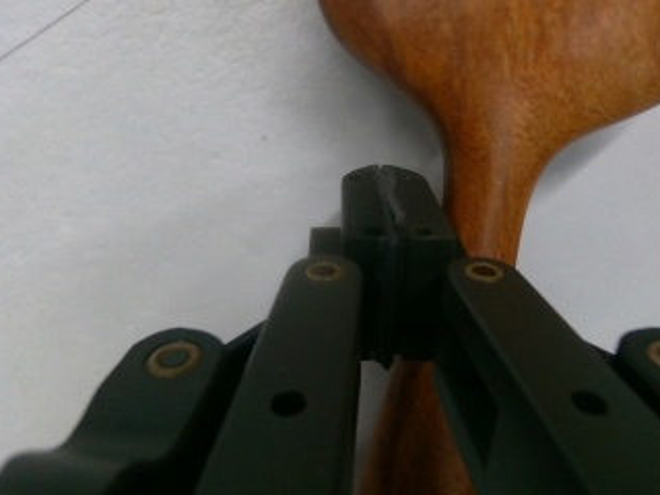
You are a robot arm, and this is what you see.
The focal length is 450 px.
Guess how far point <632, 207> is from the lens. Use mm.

118 millimetres from the camera.

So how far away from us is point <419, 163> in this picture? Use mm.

Roughly 114 millimetres from the viewpoint.

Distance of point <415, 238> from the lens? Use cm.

Roughly 8 centimetres from the viewpoint.

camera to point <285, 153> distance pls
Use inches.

Close to 4 inches.

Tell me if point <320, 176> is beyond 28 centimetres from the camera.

nope

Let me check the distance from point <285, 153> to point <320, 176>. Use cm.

Around 1 centimetre.

